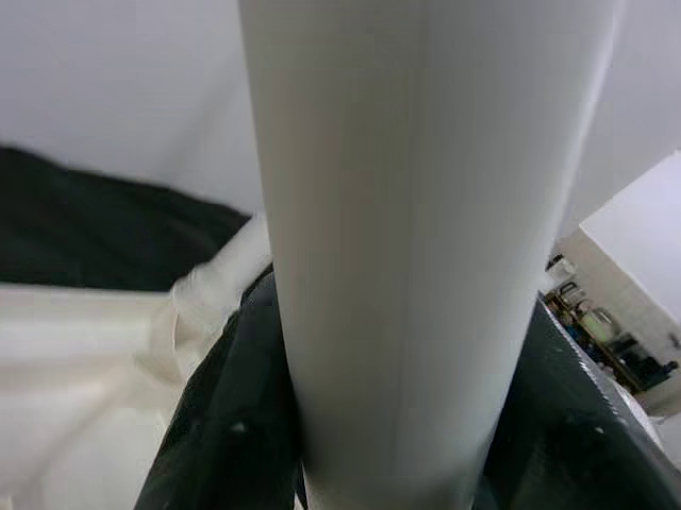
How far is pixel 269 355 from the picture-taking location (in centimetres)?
6.0

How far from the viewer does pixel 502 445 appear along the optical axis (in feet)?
0.198

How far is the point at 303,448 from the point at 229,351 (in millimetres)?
19

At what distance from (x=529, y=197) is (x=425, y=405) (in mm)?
31

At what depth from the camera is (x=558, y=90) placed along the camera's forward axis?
2.05 inches

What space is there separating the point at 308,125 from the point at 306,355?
3.1 centimetres

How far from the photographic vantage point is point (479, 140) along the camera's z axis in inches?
2.10

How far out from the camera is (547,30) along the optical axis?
0.156 feet

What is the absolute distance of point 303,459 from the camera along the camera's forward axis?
0.067m

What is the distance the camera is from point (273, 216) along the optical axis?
6.3 centimetres

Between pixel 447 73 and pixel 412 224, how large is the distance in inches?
0.75

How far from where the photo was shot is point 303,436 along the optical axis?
0.065 metres

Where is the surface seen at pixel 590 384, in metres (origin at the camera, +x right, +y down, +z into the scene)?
(0.033, 0.017, 0.057)

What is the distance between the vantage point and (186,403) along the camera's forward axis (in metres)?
0.058

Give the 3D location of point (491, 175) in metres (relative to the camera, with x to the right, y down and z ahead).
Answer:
(0.019, -0.010, 0.055)

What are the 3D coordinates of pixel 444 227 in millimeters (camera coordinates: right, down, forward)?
(13, -3, 58)
